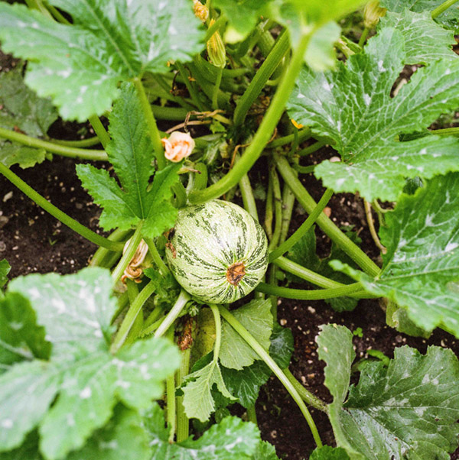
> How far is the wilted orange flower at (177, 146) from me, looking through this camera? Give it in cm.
Approximately 75.6 centimetres.
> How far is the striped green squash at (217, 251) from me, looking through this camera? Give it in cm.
Approximately 86.7 centimetres.
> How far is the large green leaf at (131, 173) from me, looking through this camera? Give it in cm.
Approximately 79.9 centimetres.
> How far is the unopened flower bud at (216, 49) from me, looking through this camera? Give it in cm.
Approximately 88.5 centimetres.
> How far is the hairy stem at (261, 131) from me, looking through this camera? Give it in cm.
Approximately 65.6 centimetres.
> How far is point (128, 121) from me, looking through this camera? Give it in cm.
Approximately 79.2 centimetres.
